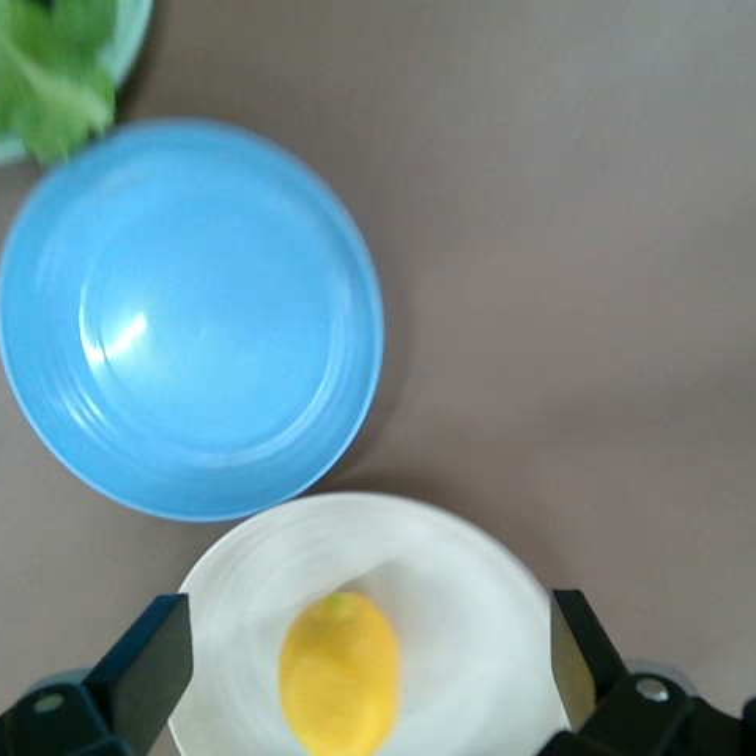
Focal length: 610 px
**What lateral direction should the gripper take to approach the lemon?**
Left.

**The lettuce right of jaws?**
No.

**If the lemon were slid to the lettuce, which way would it move in the image, down or up?**
Up.

